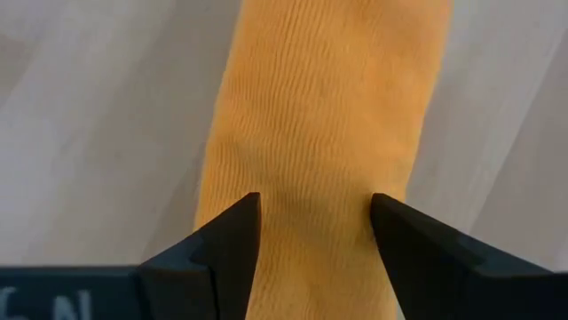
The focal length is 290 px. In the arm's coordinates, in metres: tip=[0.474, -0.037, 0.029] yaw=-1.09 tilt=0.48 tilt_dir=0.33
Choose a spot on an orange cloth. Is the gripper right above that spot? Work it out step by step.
Orange cloth: at (328, 152)
Spot straight below the gripper: (312, 209)
Error right in the image ≈ 0.005 m
Error up in the image ≈ 0.021 m
Image right, in the arm's axes = (cos(yaw), sin(yaw)) = (cos(-1.09), sin(-1.09)) = (0.462, -0.887)
Image up, in the arm's axes = (-sin(yaw), cos(yaw)) = (0.887, 0.462)
Move = error right × image right + error up × image up = 0.005 × (0.462, -0.887) + 0.021 × (0.887, 0.462) = (0.021, 0.005) m
Goal = tip + move = (0.474, -0.037) + (0.021, 0.005) = (0.495, -0.032) m
Distance to move = √(0.021² + 0.005²) = 0.022 m
Lined up (within 0.02 m)? 0.022 ≥ 0.02, so no
